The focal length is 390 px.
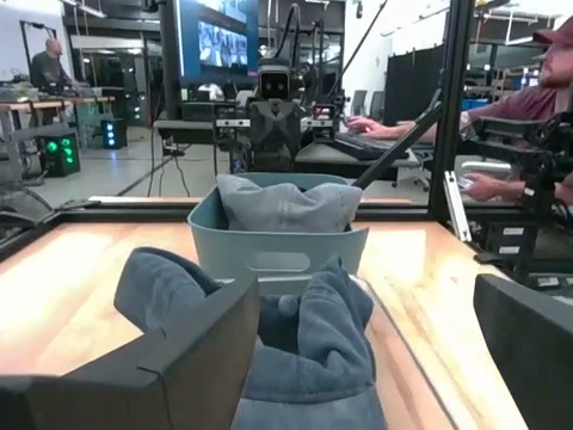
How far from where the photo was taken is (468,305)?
0.463m

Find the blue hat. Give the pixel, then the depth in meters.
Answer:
(313,329), 0.235 meters

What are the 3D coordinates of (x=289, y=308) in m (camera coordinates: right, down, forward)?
(0.003, 0.065, 0.269)

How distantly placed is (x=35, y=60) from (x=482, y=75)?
5.565 meters

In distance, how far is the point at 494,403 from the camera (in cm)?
31.2

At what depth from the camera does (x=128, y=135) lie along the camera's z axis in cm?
614.1

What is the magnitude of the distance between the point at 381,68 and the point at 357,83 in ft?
1.200

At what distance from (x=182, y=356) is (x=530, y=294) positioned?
0.075m

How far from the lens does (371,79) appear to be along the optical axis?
496.4 cm

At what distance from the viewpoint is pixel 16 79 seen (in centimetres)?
516.6

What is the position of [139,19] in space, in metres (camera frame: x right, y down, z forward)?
(-1.926, -2.574, 5.316)

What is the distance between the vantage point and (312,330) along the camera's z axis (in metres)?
0.235

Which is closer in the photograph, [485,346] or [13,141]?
[485,346]

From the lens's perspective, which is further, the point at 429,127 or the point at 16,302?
the point at 429,127

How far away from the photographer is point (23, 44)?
204.13 inches

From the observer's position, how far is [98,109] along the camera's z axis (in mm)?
5973

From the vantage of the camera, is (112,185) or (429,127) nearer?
(429,127)

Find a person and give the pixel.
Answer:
[529, 108]

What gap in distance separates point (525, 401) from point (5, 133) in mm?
5605
